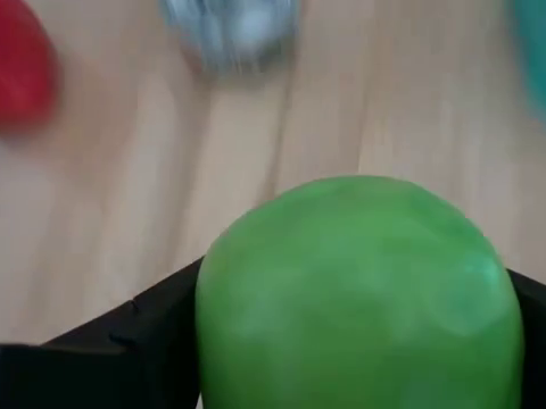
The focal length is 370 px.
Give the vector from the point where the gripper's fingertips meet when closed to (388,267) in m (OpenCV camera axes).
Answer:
(0.001, -0.008, -0.045)

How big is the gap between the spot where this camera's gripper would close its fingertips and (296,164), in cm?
11.4

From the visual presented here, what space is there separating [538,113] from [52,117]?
0.30 meters

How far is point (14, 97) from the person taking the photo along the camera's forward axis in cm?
21.1

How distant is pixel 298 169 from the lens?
21.3 centimetres

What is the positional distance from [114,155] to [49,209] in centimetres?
4.7

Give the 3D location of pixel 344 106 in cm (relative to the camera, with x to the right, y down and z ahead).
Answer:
(4.4, -6.0, 22.0)

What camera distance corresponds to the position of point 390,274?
6.2 cm

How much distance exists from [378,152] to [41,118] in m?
0.20

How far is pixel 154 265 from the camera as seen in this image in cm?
20.6

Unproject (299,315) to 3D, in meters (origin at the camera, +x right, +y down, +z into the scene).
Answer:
(0.005, 0.019, 0.061)

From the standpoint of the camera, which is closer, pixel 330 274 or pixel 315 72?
pixel 330 274

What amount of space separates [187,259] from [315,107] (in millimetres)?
116

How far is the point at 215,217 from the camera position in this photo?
0.689 ft

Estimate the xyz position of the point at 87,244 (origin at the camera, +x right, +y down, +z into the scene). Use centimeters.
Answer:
(-10.3, 2.3, 21.3)

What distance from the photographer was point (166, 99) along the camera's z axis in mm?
231

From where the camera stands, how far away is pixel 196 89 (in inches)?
9.09

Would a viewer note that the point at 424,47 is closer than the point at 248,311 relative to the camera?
No

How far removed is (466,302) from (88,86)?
24.8 cm

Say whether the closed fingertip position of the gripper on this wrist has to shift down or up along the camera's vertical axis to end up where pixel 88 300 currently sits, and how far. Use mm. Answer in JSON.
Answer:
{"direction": "down", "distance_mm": 33}

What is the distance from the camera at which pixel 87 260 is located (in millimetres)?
210

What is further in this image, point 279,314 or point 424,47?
point 424,47

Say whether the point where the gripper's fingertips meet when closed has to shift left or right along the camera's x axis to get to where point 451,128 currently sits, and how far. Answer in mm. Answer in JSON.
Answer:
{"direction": "right", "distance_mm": 87}

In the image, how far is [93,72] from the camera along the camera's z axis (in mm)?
240

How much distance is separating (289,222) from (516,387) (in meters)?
0.05
